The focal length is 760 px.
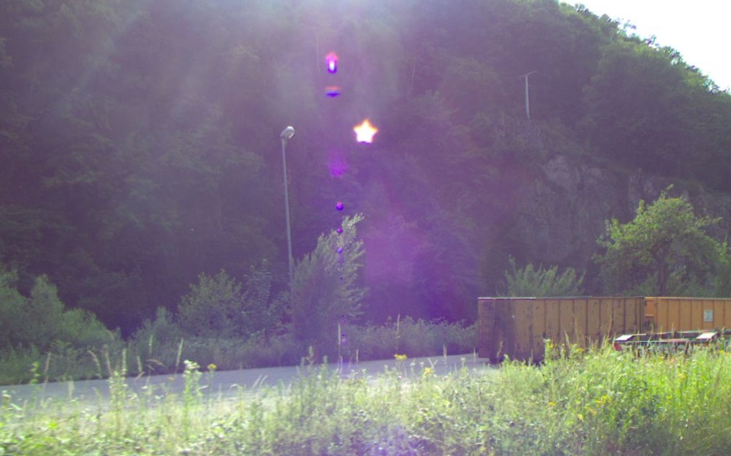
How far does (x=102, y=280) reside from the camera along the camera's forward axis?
73.2 meters

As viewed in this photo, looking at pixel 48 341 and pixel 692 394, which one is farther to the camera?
pixel 48 341

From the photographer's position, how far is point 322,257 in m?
26.8

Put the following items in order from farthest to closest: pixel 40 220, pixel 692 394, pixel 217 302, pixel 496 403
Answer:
pixel 40 220 → pixel 217 302 → pixel 692 394 → pixel 496 403

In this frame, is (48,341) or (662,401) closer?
(662,401)

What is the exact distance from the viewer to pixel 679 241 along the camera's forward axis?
40150 millimetres

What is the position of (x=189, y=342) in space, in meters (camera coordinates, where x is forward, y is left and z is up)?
(29.37, 6.99, -4.38)

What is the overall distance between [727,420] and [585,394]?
1964mm

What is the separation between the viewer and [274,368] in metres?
24.0

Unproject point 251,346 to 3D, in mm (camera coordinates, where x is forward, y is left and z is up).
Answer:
(27756, 4275, -4267)

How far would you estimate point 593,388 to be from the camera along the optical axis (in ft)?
21.5

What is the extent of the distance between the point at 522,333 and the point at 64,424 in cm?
1646

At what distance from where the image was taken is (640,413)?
22.1 ft

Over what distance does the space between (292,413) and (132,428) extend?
2.72 meters

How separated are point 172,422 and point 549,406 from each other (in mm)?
7635

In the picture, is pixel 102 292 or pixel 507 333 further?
pixel 102 292

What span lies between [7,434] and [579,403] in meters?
9.42

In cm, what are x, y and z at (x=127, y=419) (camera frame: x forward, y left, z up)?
(1335, 433, -335)

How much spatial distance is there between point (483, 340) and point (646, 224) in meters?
19.6

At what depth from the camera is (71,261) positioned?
78845 millimetres

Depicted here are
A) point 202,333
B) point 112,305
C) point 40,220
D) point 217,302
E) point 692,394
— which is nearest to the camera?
point 692,394

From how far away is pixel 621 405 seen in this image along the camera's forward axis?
20.4 ft

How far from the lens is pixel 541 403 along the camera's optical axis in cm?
695
